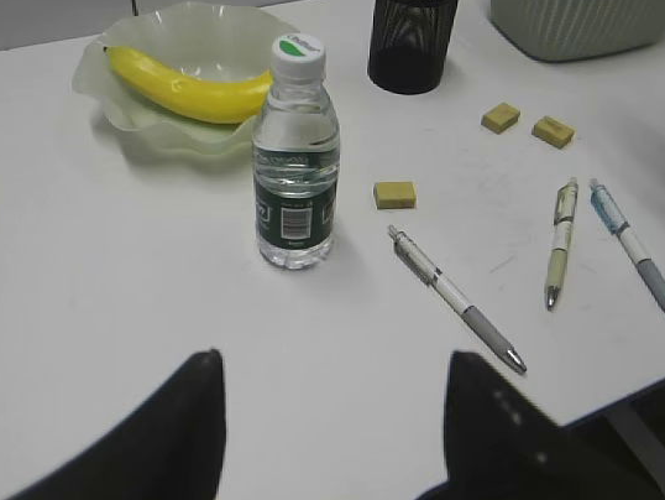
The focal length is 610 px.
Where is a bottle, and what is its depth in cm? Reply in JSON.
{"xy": [297, 129], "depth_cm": 36.6}
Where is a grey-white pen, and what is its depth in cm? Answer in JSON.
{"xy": [407, 250], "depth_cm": 46.4}
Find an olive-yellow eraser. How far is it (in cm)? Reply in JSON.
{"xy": [392, 194], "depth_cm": 49.8}
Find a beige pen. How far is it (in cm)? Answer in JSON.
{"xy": [569, 192], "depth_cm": 51.8}
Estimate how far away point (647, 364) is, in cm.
41.1
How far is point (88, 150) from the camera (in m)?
0.538
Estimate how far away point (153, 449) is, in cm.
8.2
